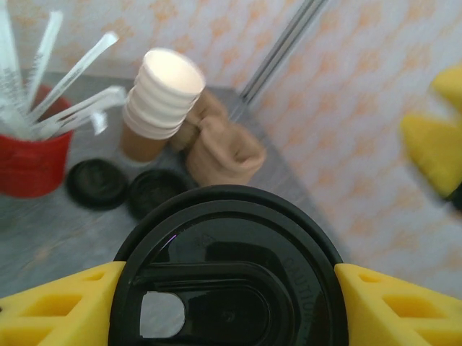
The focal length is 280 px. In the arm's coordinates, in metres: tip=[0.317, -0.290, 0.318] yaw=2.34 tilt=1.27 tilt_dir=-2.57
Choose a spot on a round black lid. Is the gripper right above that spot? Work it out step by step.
Round black lid: at (231, 238)
Spot straight below the gripper: (231, 278)
Error right in the image: about -0.004 m
Error up in the image: about 0.010 m
Image right, in the arm's axes = (cos(yaw), sin(yaw)) = (cos(2.34), sin(2.34)) = (-0.696, 0.718)
Image up, in the arm's axes = (-sin(yaw), cos(yaw)) = (-0.718, -0.696)
Move = error right * image right + error up * image up = -0.004 * (-0.696, 0.718) + 0.010 * (-0.718, -0.696) = (-0.004, -0.010) m
Goal = tip + move = (0.317, -0.290) + (-0.004, -0.010) = (0.313, -0.300) m
Distance to move = sqrt((-0.004)^2 + (-0.010)^2) = 0.011 m
Lined up (within 0.02 m)? 0.011 < 0.02, so yes
